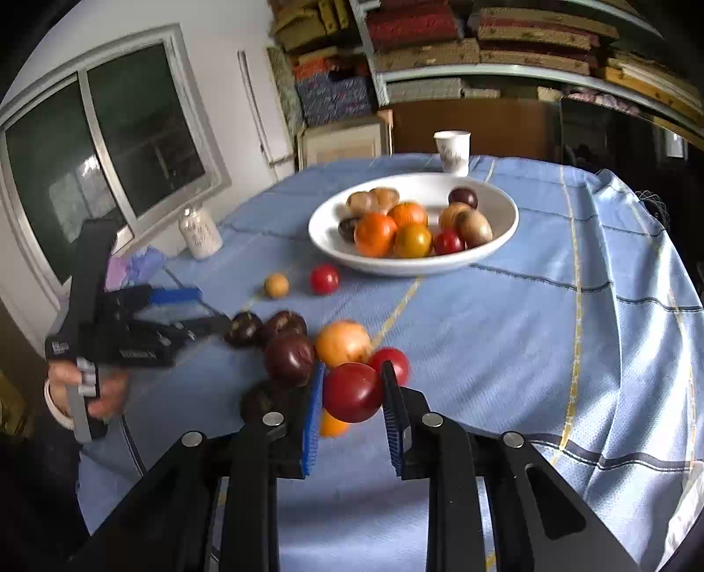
Can you estimate how wide the red tomato at x=324, y=276 actually is?
[1] 2.8cm
[2] 1.7cm
[3] 1.0cm
[1]
Give me the depth of the white bowl.
[1] 38.7cm
[2] 24.2cm
[3] 15.2cm
[1]
